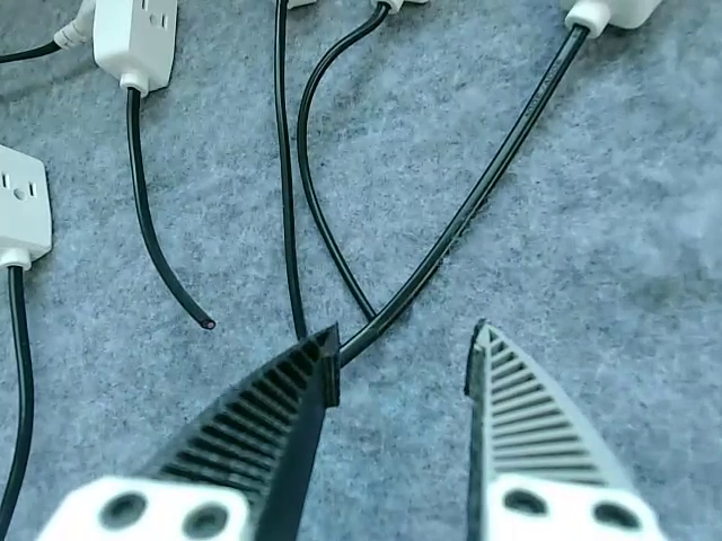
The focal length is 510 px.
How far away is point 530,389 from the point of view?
4.01 inches

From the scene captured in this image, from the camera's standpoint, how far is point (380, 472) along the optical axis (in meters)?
0.150

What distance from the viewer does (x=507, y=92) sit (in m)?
0.168

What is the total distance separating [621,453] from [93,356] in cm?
18.5

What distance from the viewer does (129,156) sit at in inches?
8.27

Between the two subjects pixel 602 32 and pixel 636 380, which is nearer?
pixel 636 380

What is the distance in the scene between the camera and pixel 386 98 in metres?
0.184

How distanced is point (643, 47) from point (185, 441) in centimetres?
16.7

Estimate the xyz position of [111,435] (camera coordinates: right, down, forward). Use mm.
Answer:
(-91, 60, 187)

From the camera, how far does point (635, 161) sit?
148 mm

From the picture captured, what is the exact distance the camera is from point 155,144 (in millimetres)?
219

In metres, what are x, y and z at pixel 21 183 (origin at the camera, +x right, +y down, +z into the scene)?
(-0.147, -0.038, 0.222)

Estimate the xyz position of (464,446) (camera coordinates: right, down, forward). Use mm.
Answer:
(29, 50, 144)

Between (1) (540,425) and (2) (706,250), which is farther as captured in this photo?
(2) (706,250)

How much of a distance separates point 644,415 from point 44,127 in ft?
0.913

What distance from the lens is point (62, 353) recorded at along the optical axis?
0.206 metres

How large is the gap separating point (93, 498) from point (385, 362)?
97 mm

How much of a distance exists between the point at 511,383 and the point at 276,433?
48 millimetres

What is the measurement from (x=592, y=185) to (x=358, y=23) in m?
0.110

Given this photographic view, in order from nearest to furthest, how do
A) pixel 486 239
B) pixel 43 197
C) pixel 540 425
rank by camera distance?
pixel 540 425
pixel 486 239
pixel 43 197

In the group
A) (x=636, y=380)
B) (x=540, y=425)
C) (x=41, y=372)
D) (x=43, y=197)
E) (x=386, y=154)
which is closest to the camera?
(x=540, y=425)

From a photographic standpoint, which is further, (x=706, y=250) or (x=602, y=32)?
(x=602, y=32)

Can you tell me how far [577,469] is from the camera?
82 millimetres
